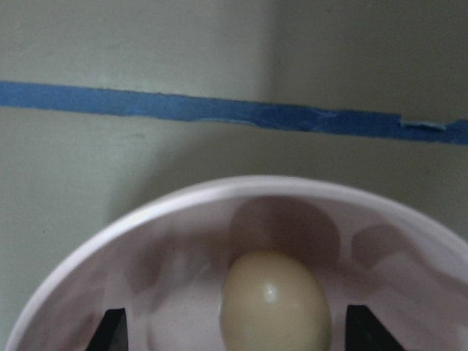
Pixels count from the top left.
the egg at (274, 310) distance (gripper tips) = 2.9 centimetres
